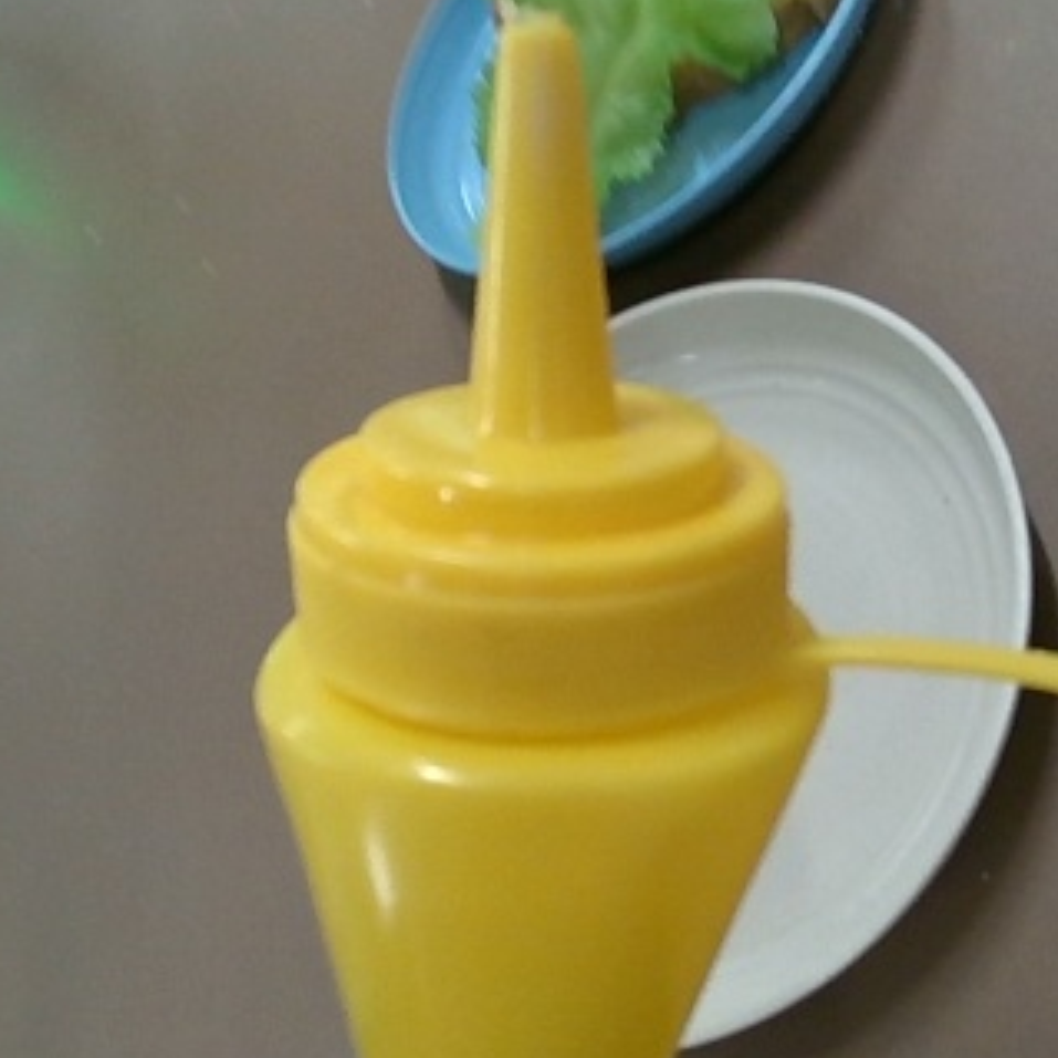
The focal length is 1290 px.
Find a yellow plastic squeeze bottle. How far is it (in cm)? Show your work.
Position in the image: (538, 694)
Opposite edges: (296, 622), (779, 816)
Span in pixels = √((779 - 296)² + (816 - 622)²) = 521 px
Actual span ≈ 3.7 cm
Distance = focal length · actual span / span in pixels = 1290 · 3.7 / 521 = 9.2 cm
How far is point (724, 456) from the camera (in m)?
0.094
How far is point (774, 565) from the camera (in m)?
0.093
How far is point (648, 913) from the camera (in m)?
0.090
